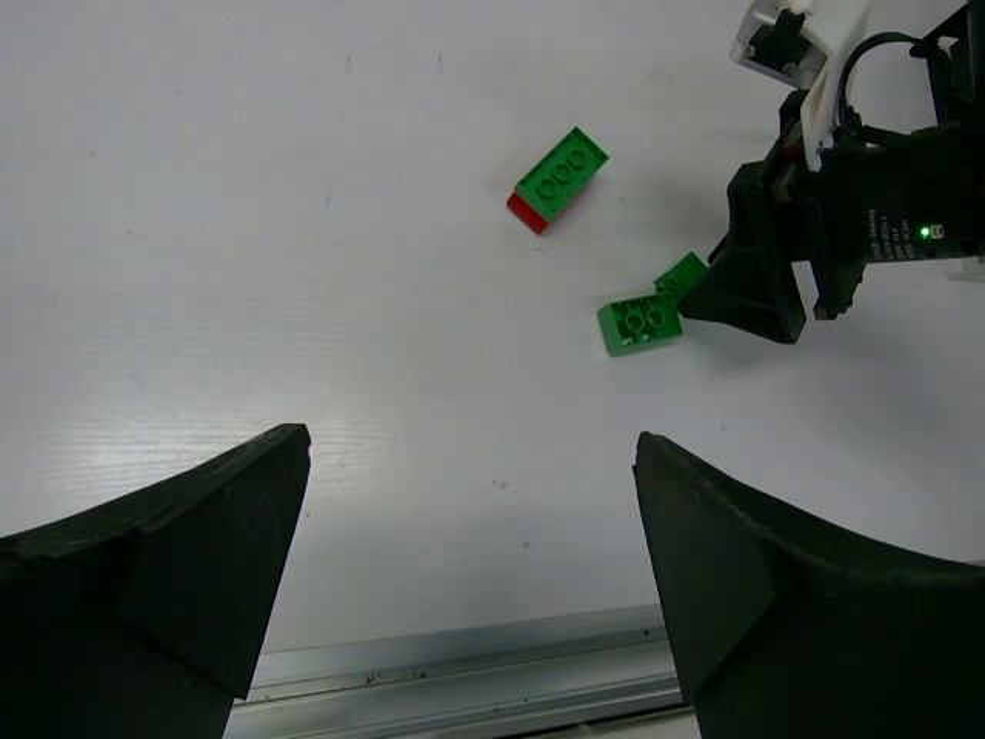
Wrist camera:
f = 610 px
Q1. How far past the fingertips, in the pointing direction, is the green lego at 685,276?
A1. Roughly 8.9 in.

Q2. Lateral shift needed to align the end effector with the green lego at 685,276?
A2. 5.2 in right.

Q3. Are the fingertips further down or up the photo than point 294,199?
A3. Down.

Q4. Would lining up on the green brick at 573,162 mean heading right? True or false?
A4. True.

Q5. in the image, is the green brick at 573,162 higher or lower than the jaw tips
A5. Higher.

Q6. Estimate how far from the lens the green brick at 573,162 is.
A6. Roughly 15.6 in.

